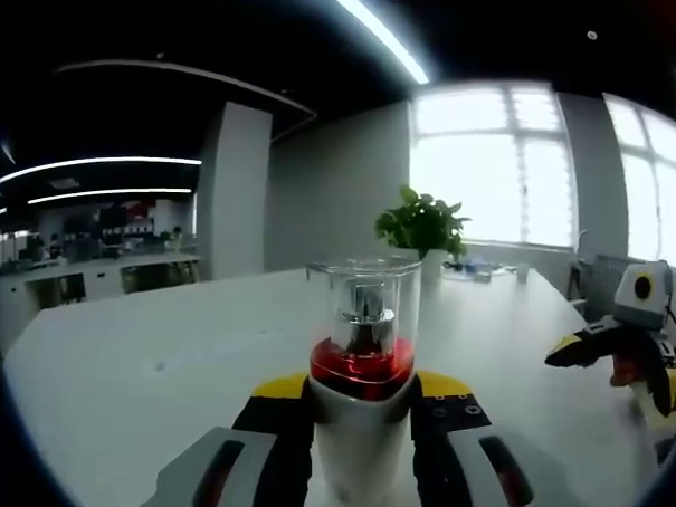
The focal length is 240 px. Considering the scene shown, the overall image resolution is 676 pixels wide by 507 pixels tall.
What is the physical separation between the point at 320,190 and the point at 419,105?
5.379ft

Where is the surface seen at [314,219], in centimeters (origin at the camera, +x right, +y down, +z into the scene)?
(-30.9, -44.5, 307.7)

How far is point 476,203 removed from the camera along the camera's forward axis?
196.2cm

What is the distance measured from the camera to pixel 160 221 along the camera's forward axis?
367.6 cm

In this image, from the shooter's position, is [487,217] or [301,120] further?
[301,120]

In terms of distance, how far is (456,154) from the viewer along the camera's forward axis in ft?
6.67

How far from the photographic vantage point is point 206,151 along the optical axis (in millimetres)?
2449

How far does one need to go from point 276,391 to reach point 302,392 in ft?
0.04

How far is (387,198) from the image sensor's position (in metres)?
2.45

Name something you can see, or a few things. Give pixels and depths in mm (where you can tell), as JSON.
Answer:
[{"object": "potted green plant", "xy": [421, 226], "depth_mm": 777}, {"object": "white bottle", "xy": [364, 431], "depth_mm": 78}, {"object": "white table", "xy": [144, 364]}]

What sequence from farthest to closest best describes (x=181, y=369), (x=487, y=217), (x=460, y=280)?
(x=487, y=217), (x=460, y=280), (x=181, y=369)

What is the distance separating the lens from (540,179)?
1519mm

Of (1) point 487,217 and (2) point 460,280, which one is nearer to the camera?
(2) point 460,280

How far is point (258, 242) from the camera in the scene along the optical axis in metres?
2.74

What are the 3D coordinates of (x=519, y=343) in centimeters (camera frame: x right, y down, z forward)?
(30.6, 15.0, 29.4)

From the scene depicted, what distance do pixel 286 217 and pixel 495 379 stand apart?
3.40 m

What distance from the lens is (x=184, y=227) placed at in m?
4.07

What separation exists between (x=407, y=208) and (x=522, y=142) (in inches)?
75.04
